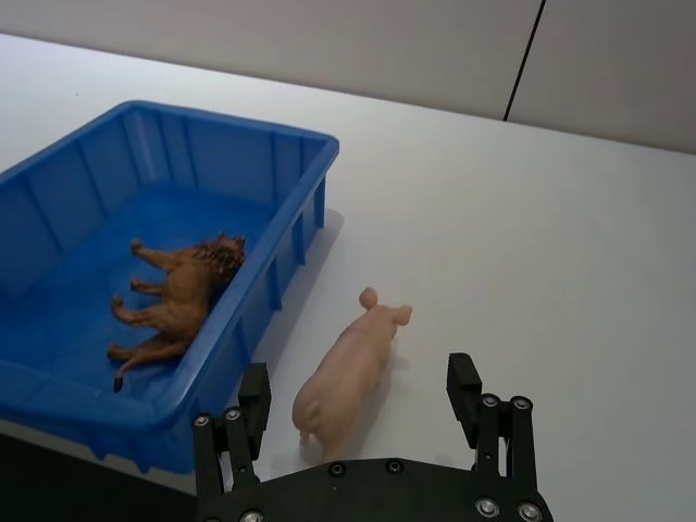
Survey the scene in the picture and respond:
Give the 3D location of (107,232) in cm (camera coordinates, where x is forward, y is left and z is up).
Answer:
(32.5, 18.2, 2.2)

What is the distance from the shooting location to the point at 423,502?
0.102 m

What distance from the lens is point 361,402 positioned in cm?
19.8

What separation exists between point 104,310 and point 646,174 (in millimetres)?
536

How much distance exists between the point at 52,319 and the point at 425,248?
26.4 cm

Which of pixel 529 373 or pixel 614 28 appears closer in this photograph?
pixel 529 373

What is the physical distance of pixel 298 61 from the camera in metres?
0.569

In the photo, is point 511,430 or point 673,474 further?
point 673,474

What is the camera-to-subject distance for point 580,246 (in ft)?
1.187

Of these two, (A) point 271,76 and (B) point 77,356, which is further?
(A) point 271,76

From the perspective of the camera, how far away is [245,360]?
240 millimetres

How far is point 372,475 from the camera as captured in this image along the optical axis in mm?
110

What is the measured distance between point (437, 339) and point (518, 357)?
5.2cm

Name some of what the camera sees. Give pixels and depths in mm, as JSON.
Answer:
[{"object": "brown doll", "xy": [173, 300], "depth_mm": 250}, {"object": "pink pig toy", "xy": [349, 364], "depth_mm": 203}, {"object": "box", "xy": [224, 122], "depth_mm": 328}]

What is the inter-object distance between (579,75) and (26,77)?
2.207ft

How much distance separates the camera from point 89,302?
0.276 m

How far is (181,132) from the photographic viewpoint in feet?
1.123

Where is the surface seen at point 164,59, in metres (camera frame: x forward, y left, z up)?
(0.613, 0.262, 0.292)
